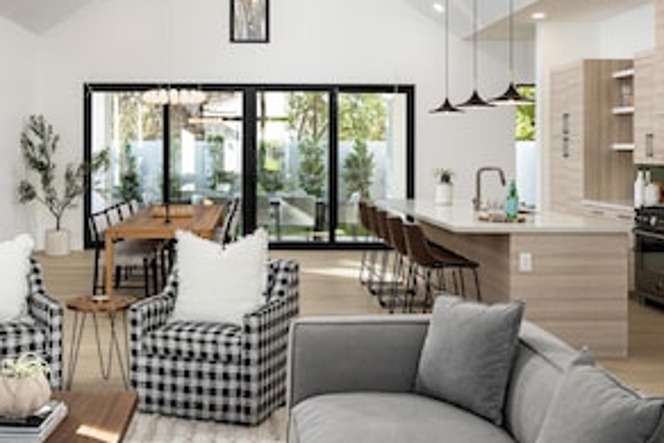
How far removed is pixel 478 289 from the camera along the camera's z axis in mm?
6404

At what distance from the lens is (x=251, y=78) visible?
10950 millimetres

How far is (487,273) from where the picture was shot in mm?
6513

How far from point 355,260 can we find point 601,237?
15.9ft

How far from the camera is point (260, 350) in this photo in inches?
162

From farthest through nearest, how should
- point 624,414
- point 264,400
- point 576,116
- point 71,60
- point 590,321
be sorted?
point 71,60 > point 576,116 > point 590,321 > point 264,400 > point 624,414

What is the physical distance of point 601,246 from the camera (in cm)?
579

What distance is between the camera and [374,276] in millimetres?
8891

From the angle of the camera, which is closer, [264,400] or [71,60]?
[264,400]

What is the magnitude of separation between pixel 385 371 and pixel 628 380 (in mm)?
2530

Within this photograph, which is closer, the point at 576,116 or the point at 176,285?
the point at 176,285

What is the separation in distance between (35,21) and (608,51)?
261 inches

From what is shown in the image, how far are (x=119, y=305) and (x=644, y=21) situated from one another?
21.5 feet

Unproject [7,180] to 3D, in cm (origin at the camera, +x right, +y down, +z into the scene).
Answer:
(-379, -47, 972)

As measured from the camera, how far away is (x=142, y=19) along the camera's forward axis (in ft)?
35.3

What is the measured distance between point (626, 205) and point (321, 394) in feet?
19.1

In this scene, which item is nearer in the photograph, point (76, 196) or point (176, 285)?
point (176, 285)

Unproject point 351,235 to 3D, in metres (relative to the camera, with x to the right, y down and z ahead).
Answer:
(0.23, 0.16, 11.36)

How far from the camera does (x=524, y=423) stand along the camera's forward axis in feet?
9.01

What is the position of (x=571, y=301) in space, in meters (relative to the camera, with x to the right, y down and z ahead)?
(1.54, 0.50, 5.82)

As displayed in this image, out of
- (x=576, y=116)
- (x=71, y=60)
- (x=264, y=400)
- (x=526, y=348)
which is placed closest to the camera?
(x=526, y=348)

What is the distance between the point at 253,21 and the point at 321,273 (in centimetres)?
371

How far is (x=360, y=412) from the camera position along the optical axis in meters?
2.97
